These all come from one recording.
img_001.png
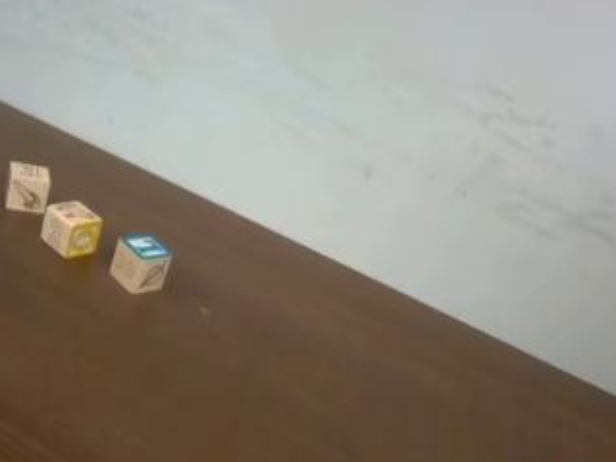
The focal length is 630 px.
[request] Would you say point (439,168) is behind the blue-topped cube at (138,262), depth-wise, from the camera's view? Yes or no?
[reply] yes
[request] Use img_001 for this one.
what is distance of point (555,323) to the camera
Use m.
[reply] 0.62 metres
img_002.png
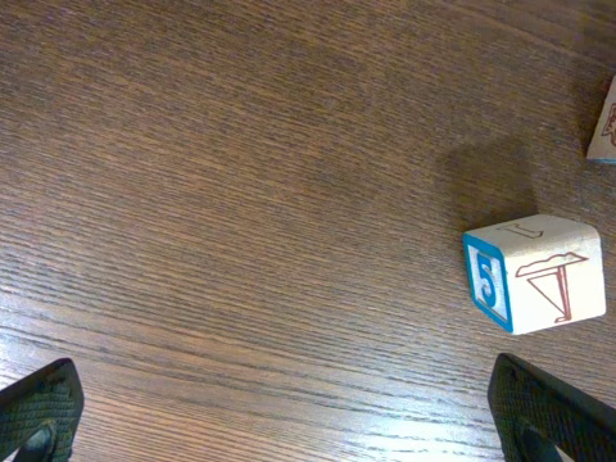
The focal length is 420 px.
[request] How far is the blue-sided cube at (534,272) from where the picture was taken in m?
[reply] 0.13 metres
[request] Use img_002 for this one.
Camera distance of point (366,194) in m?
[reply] 0.16 metres
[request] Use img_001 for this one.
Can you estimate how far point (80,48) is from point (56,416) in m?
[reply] 0.44 metres
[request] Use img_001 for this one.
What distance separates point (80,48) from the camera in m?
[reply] 0.63 metres
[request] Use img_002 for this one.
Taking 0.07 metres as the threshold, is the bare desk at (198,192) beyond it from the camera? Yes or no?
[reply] yes
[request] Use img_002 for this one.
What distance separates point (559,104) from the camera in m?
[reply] 0.15 metres
